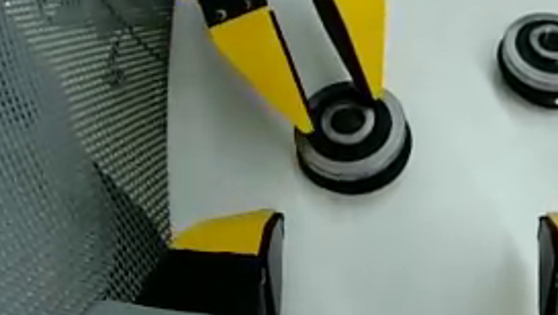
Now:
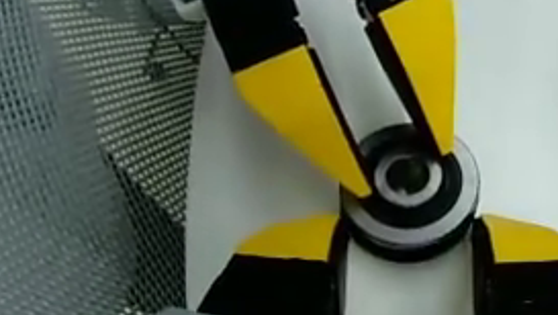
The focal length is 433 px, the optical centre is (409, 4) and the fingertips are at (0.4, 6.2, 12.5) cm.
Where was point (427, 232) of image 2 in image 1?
[364, 165]
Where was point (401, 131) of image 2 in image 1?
[342, 87]
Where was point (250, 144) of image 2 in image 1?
[219, 101]
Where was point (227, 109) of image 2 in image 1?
[200, 70]
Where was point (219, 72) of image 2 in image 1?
[193, 35]
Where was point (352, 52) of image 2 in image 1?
[303, 18]
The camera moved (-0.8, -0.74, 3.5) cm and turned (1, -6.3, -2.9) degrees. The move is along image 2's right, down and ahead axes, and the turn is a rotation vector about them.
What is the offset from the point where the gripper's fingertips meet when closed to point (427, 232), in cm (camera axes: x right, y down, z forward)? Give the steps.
In image 1: (364, 165)
Lens distortion: too large to triangulate
Estimated depth ≈ 10.6 cm
Right of the camera ≈ 0.5 cm
Down from the camera ≈ 6.2 cm
Offset = (right, down, depth) − fingertips = (0.5, 6.2, 10.6) − (0.4, 6.2, 12.5) = (0.1, 0.0, -1.9) cm
If I closed now, would that point be between the fingertips? yes
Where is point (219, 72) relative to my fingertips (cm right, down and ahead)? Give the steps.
In image 1: (193, 35)
Lens distortion: too large to triangulate
Estimated depth ≈ 17.9 cm
Right of the camera ≈ -8.5 cm
Down from the camera ≈ 3.0 cm
Offset = (right, down, depth) − fingertips = (-8.5, 3.0, 17.9) − (0.4, 6.2, 12.5) = (-8.9, -3.2, 5.4) cm
If I closed now, would that point be between the fingertips? no
